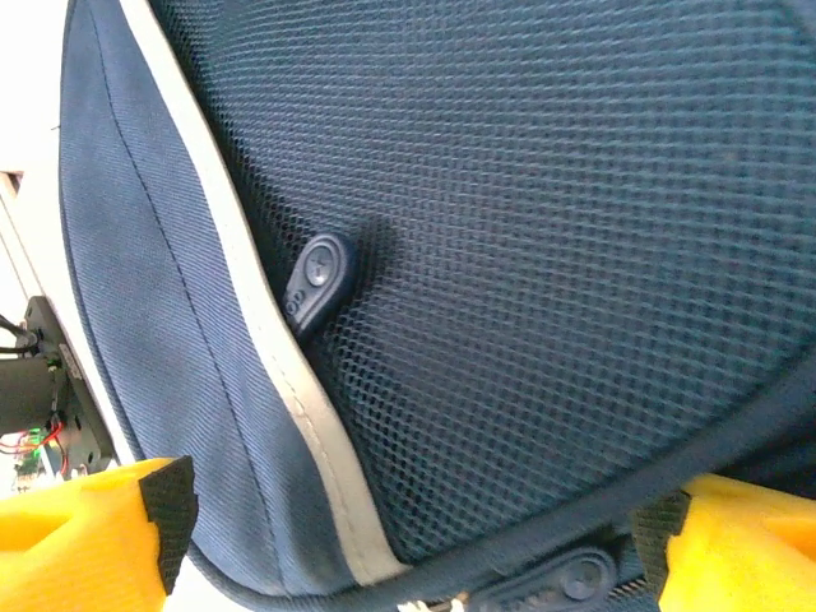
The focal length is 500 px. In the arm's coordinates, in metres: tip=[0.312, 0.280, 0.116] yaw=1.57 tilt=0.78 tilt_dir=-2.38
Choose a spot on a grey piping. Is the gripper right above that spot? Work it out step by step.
Grey piping: pixel (293, 383)
Spot straight below the gripper: (412, 485)
Gap right in the picture ≈ -0.022 m
Gap up in the picture ≈ 0.018 m
Picture right, in the arm's axes = (cos(yaw), sin(yaw)) = (cos(1.57), sin(1.57)) = (0.001, 1.000)
Picture up, in the arm's axes = (-sin(yaw), cos(yaw)) = (-1.000, 0.001)
Move = gap right × picture right + gap up × picture up = -0.022 × (0.001, 1.000) + 0.018 × (-1.000, 0.001) = (-0.018, -0.022) m
Target = tip + move = (0.312, 0.280) + (-0.018, -0.022) = (0.294, 0.258) m
Distance to move = √((-0.018)² + (-0.022)²) = 0.028 m
Lined up (within 0.02 m)? 0.028 ≥ 0.02, so no
